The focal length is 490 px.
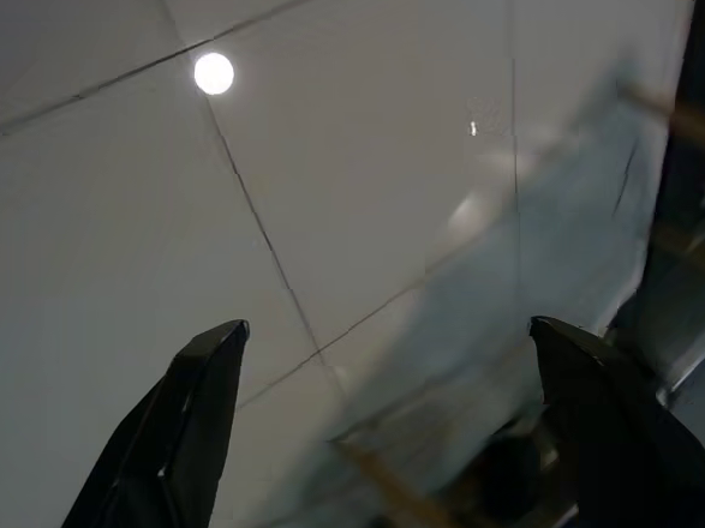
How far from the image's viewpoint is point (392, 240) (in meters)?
0.932

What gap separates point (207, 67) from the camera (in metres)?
0.631

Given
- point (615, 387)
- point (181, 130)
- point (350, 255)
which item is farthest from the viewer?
point (350, 255)

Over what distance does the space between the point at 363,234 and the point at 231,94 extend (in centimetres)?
34.0

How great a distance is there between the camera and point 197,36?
2.021 feet

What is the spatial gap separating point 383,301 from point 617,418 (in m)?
0.916

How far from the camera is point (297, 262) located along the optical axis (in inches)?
32.68

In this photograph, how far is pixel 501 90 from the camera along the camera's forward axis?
0.948 meters

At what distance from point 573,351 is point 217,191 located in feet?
2.209

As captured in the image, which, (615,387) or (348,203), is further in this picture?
(348,203)

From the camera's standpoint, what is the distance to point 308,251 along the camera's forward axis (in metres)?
0.835

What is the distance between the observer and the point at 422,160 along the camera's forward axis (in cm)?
89.8

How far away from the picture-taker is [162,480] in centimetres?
6.8

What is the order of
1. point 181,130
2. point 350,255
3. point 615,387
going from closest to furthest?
point 615,387 → point 181,130 → point 350,255

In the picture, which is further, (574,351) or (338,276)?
(338,276)

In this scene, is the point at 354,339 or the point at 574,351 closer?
the point at 574,351

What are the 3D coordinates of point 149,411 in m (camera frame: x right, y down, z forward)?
(-0.033, 0.024, 0.079)

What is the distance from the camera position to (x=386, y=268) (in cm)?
95.4

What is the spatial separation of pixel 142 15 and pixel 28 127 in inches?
7.33

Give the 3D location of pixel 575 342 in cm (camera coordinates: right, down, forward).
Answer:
(4.3, 1.5, 9.3)

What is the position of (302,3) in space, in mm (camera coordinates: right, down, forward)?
(-70, -365, 678)

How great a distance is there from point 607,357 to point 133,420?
0.082m

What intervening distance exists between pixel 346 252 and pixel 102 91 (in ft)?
1.500
